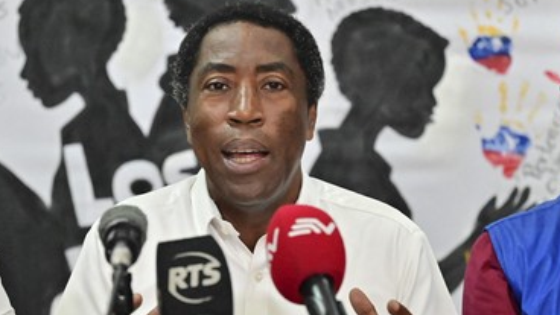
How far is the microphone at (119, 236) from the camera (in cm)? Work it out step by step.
Edges: (126, 204), (126, 266)
Actual size parallel to the image plane: about 9.3 cm
Size in the image = 266 - 204 = 62 px
Focal length: about 1340 px
Depth = focal length * actual size / size in the image = 1340 * 9.3 / 62 = 201.0 cm
